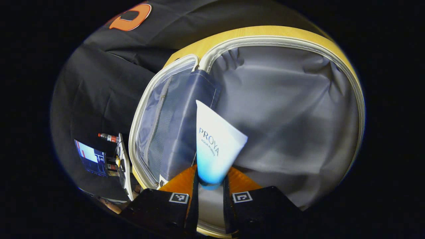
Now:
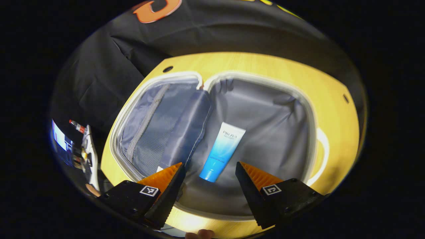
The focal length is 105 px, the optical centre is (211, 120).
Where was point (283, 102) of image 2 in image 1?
[316, 68]
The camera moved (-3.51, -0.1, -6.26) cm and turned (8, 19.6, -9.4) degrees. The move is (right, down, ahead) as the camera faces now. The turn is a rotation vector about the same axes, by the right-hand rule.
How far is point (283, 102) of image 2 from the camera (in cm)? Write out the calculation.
In image 1: (316, 68)
Lens distortion: too large to triangulate
Depth ≈ 20.0 cm
